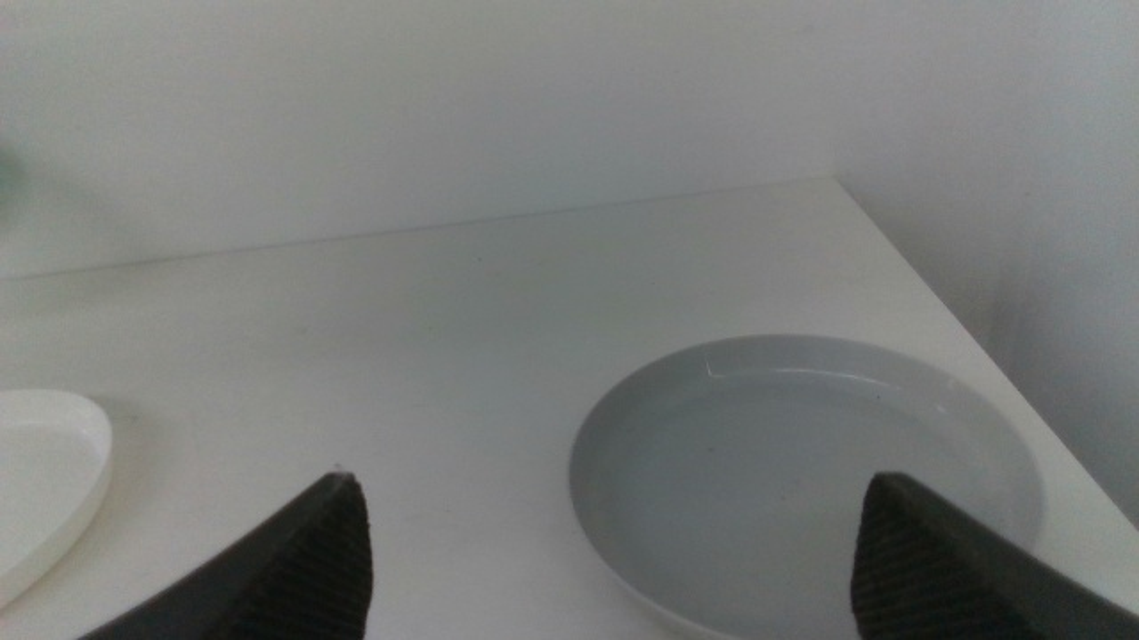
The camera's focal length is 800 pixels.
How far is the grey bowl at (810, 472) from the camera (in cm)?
32.0
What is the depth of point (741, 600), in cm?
30.3
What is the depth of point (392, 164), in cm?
60.1
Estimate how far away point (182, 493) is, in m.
0.391
